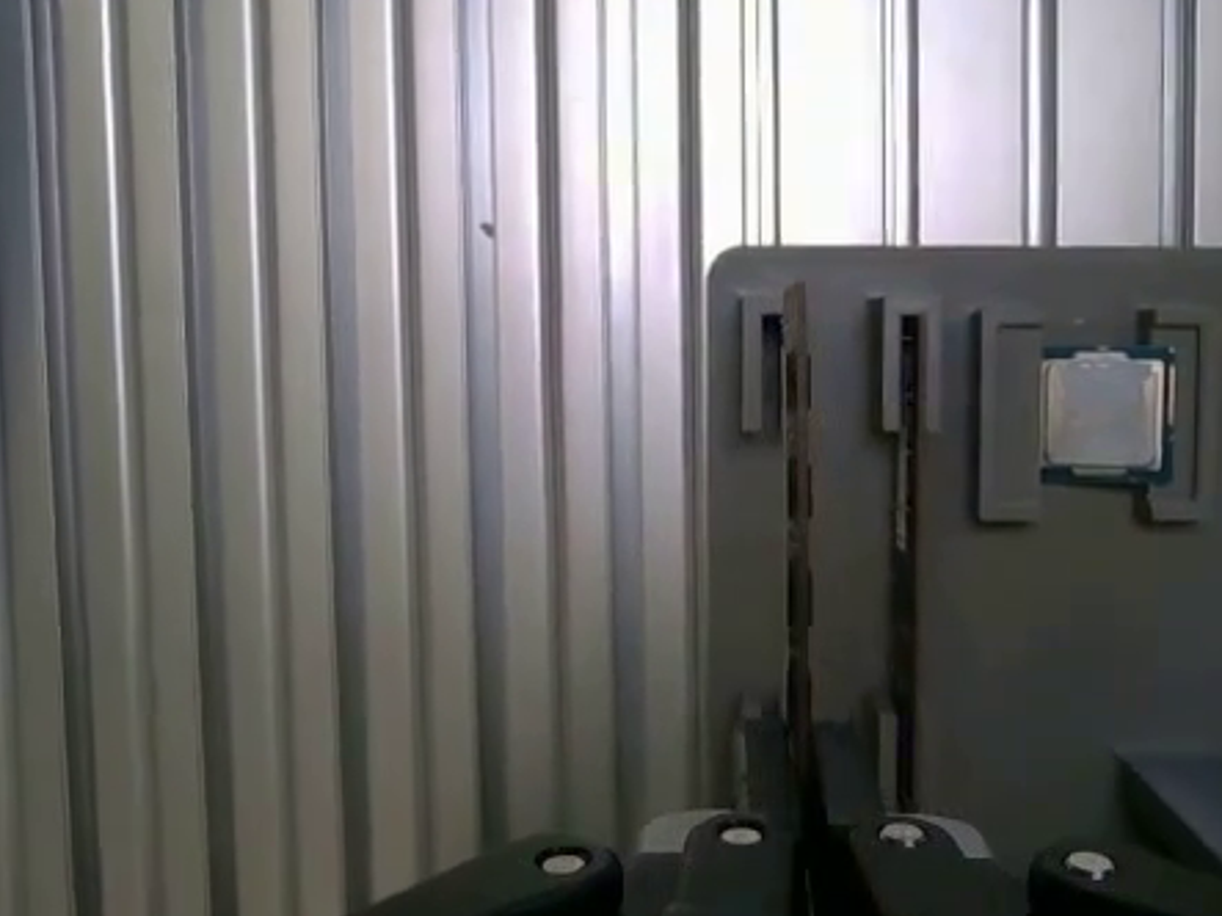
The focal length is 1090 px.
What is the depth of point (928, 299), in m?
0.277
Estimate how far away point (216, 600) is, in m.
0.310
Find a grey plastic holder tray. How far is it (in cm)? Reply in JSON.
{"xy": [1099, 624], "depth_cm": 30.6}
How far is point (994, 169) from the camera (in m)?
0.304
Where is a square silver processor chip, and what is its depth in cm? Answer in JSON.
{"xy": [1107, 398], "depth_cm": 29.3}
